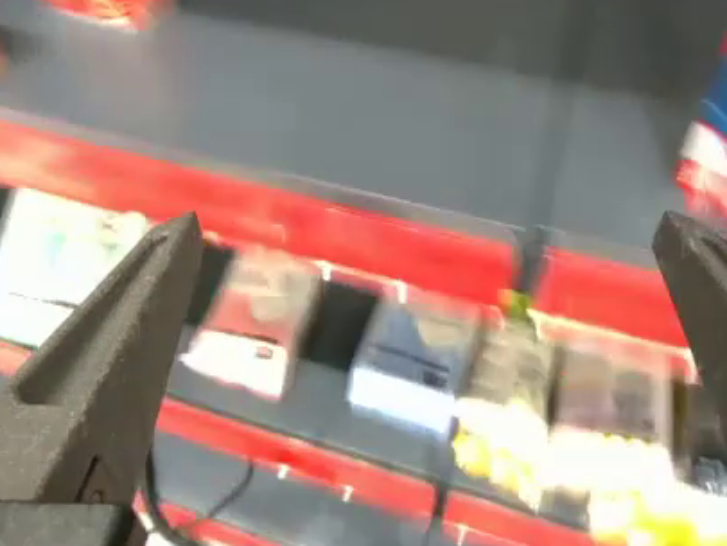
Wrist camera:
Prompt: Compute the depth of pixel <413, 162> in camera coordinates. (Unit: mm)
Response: 313

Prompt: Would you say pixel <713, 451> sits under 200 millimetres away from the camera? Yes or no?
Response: no

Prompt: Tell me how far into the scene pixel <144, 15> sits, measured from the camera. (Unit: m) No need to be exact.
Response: 0.41

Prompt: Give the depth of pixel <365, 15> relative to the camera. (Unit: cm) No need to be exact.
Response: 40

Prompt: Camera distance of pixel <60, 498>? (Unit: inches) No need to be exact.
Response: 3

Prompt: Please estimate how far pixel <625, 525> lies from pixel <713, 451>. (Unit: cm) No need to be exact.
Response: 11

